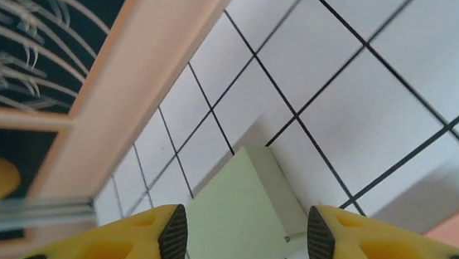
- how far is the pale green sheet at (235, 219) away from the gripper tips
Tell me briefly.
- roughly 25.3 cm
